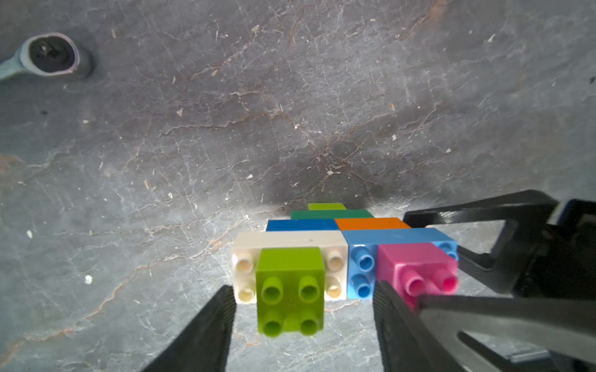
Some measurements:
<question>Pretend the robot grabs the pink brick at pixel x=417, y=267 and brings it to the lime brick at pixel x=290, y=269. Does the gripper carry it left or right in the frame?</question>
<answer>left</answer>
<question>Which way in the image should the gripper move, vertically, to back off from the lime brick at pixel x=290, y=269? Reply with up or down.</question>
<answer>down</answer>
